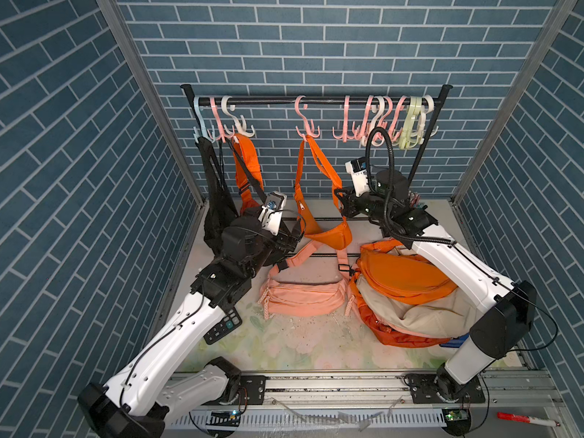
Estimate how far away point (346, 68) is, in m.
0.835
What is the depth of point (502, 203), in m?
0.974
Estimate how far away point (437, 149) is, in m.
1.079
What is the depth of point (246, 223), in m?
0.500
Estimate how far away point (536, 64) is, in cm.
81.3
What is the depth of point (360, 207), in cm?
67.5
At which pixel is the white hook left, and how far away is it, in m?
(238, 128), 0.726 m
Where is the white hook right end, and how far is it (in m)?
(427, 103), 0.656 m
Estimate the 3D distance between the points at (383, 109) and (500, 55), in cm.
48.5
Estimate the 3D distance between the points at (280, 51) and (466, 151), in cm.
79.3
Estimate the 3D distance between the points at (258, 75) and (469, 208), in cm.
101.3
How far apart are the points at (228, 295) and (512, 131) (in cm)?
105.0
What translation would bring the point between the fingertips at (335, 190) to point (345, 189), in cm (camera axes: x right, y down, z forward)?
2.2, 0.3, -5.5
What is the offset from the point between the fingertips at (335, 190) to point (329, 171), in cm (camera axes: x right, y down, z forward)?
-2.1, -4.8, -3.3
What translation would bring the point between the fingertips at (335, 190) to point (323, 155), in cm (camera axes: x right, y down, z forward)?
-3.5, -9.2, -3.5
